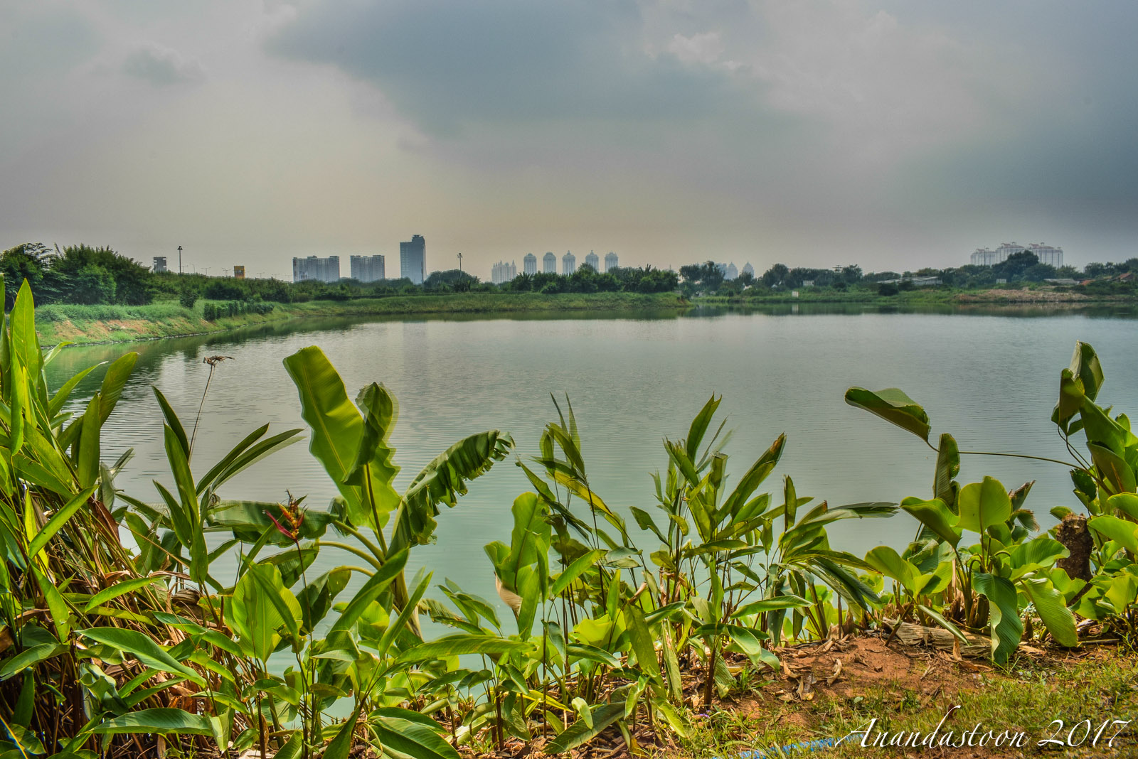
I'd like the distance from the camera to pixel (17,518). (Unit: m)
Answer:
3.04m.
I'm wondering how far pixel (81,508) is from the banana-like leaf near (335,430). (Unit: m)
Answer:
0.95m.
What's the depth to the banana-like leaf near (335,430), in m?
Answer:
3.32m.
